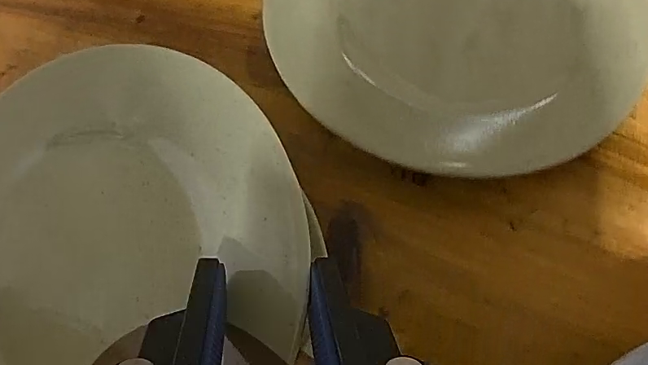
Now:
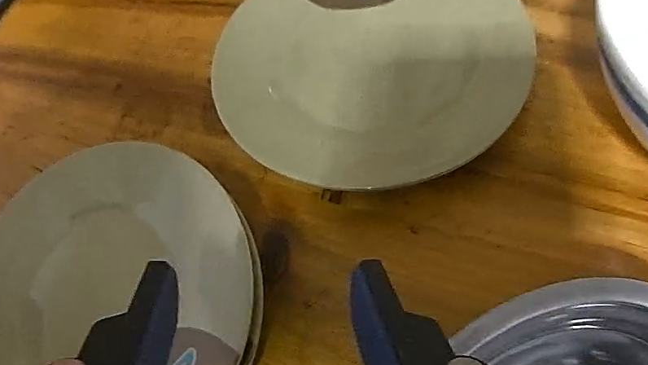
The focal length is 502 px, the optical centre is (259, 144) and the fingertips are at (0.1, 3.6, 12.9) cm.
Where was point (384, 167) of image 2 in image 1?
[482, 147]
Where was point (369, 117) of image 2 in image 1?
[464, 82]
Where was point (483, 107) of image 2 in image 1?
[602, 83]
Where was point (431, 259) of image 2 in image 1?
[531, 262]
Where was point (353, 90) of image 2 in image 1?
[443, 46]
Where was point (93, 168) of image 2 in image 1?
[110, 124]
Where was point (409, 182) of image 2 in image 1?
[518, 170]
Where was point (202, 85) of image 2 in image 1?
[246, 21]
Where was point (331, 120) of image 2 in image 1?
[417, 82]
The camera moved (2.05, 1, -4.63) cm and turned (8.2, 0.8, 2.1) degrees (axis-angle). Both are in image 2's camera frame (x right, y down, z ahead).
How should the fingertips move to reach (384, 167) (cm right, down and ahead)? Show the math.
In image 1: (482, 147)
Lens distortion: too large to triangulate
Depth ≈ 18.8 cm
Right of the camera = (x − centre x) × depth / focal length = (384 − 259) × 18.8 / 502 = 4.7 cm
Down from the camera = (y − centre y) × depth / focal length = (167 − 144) × 18.8 / 502 = 0.9 cm
Offset = (right, down, depth) − fingertips = (4.7, 0.9, 18.8) − (0.1, 3.6, 12.9) = (4.6, -2.7, 5.9) cm
Is that point where the fingertips would close? no
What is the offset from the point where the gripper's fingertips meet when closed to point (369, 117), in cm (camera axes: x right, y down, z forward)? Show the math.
In image 1: (464, 82)
Lens distortion: too large to triangulate
Depth ≈ 21.2 cm
Right of the camera = (x − centre x) × depth / focal length = (369 − 259) × 21.2 / 502 = 4.6 cm
Down from the camera = (y − centre y) × depth / focal length = (117 − 144) × 21.2 / 502 = -1.1 cm
Offset = (right, down, depth) − fingertips = (4.6, -1.1, 21.2) − (0.1, 3.6, 12.9) = (4.5, -4.7, 8.3) cm
Is that point where the fingertips would close? no
